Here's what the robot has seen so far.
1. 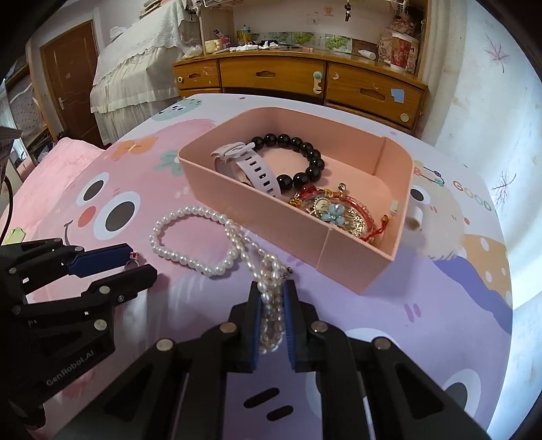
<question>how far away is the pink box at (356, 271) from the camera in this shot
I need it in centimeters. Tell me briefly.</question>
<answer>11 centimetres, roughly.</answer>
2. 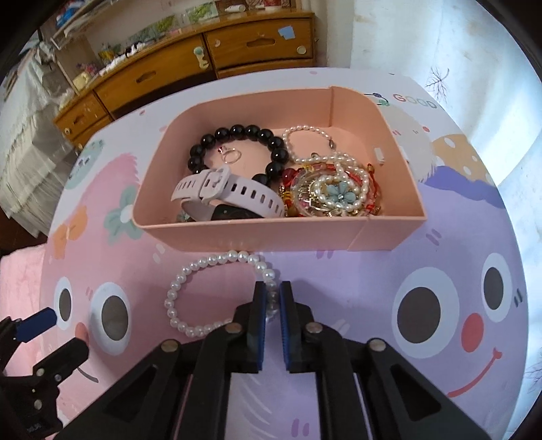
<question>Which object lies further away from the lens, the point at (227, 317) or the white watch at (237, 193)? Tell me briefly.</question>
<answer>The point at (227, 317) is deeper.</answer>
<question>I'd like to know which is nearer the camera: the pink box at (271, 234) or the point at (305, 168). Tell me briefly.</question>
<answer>The pink box at (271, 234), by the look of it.</answer>
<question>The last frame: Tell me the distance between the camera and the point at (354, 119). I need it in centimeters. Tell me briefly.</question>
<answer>Its depth is about 16 centimetres.</answer>
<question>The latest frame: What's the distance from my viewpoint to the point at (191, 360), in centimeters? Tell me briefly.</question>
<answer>Roughly 6 centimetres from the viewpoint.</answer>
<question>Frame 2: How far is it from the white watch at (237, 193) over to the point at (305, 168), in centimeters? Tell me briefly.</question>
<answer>Around 7 centimetres, point to point.</answer>
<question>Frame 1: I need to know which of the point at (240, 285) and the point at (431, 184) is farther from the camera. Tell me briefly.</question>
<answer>It's the point at (431, 184).</answer>
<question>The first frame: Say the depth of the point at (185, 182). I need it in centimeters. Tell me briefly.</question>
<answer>The camera is 20 centimetres from the point at (185, 182).</answer>
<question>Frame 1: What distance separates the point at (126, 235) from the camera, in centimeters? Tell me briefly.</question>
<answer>Approximately 16 centimetres.</answer>
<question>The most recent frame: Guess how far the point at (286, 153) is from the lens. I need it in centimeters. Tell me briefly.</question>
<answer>I'd estimate 16 centimetres.</answer>
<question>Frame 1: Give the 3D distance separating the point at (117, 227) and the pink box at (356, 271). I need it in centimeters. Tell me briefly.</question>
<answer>21 centimetres</answer>
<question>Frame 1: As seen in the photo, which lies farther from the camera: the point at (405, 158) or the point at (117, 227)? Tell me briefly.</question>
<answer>the point at (117, 227)</answer>
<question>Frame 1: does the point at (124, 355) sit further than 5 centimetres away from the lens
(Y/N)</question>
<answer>Y</answer>
